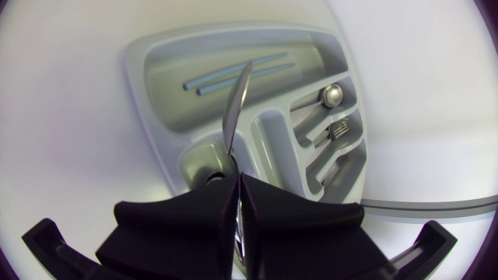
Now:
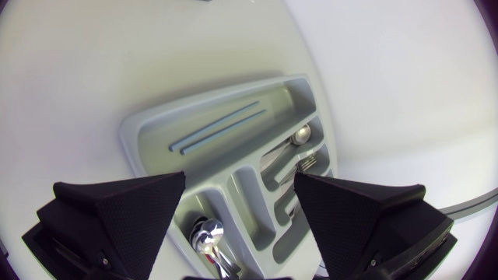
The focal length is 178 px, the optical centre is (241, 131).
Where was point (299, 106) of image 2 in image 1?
[329, 65]
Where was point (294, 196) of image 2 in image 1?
[325, 164]
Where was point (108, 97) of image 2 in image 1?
[117, 35]
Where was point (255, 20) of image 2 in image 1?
out of view
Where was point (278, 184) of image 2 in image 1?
[311, 142]
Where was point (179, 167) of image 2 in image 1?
[195, 109]
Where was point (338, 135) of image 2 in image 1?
[368, 109]
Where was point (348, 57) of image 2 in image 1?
[375, 27]
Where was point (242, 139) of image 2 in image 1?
[269, 88]
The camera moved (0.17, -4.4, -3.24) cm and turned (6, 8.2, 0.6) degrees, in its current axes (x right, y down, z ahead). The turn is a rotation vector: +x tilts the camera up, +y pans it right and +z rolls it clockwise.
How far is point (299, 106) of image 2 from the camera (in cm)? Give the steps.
In image 1: (329, 65)
Lens distortion: too large to triangulate
Depth by eye ≈ 37.7 cm
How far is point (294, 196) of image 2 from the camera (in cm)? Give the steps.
In image 1: (325, 164)
Lens distortion: too large to triangulate
Depth by eye ≈ 30.3 cm
